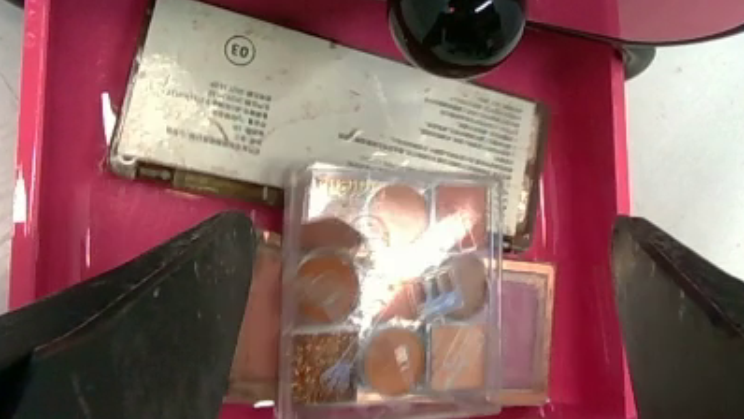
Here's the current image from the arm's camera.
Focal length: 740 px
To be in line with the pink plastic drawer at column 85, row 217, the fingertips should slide 9.1 centimetres left.
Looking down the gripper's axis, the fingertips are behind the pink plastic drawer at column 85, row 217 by 2.4 centimetres.
